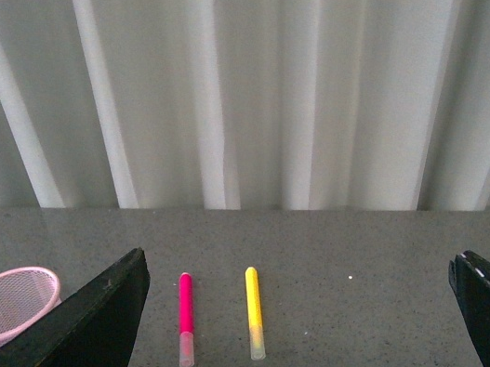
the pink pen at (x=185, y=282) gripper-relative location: 4 inches to the left, 11 inches down, 11 inches forward
